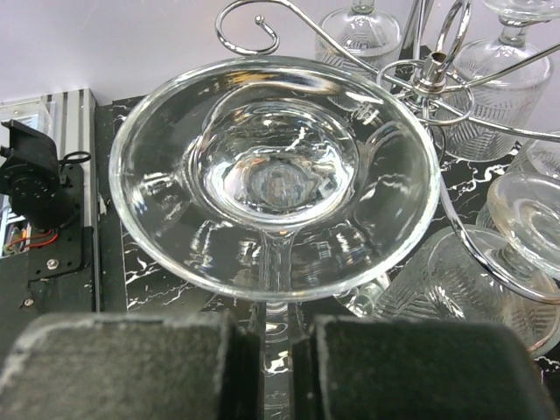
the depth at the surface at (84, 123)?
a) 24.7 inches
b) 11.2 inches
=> a
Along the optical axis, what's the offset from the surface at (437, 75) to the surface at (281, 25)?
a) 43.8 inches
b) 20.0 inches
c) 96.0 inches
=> b
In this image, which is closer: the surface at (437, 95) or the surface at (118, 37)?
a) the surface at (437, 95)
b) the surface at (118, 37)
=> a
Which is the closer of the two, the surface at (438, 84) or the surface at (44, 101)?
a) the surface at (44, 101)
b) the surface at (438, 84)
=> b
